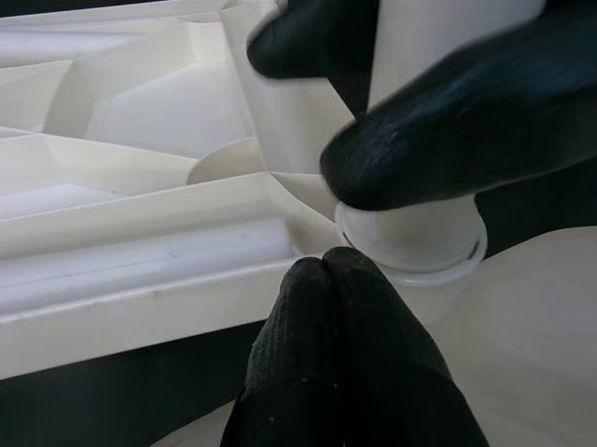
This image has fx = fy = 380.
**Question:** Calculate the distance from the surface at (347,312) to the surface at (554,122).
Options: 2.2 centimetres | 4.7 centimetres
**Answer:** 4.7 centimetres

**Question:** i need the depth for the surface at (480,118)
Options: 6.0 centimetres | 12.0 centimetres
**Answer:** 6.0 centimetres

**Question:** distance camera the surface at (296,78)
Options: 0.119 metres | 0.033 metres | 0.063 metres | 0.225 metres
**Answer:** 0.119 metres

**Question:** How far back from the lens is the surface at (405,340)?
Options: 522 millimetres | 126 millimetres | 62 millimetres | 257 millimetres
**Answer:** 62 millimetres

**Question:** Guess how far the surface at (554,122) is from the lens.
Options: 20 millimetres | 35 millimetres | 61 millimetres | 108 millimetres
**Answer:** 61 millimetres

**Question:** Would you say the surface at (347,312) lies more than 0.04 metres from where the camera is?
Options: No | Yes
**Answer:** Yes

